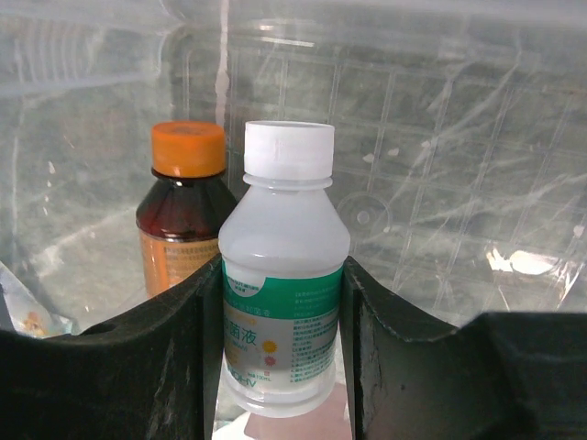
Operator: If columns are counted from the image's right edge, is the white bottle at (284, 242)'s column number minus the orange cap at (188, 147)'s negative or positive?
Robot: Negative.
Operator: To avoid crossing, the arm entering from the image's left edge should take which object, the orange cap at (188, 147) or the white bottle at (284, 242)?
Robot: The orange cap.
